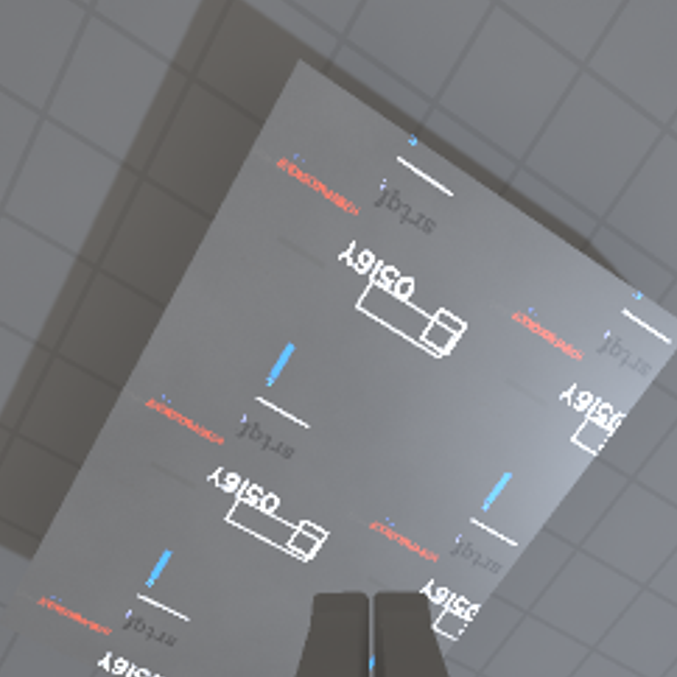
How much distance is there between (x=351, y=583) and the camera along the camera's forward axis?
0.250 meters

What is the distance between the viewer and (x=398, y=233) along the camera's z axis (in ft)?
0.749

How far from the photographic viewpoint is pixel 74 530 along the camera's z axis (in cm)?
24.5

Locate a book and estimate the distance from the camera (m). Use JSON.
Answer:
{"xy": [334, 418], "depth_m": 0.239}

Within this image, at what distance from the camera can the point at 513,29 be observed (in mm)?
253

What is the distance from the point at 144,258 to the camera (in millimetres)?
265

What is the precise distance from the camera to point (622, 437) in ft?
0.914
